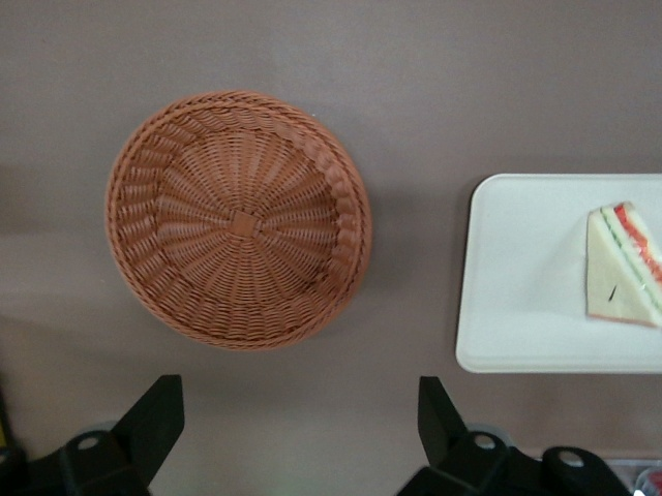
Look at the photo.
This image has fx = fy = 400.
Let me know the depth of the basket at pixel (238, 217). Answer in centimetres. 47.7
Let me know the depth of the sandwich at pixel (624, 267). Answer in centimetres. 47.2
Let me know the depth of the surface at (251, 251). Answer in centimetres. 48.9
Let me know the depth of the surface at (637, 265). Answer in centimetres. 45.7
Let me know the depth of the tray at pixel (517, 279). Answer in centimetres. 50.8
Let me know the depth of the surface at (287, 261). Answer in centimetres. 49.1
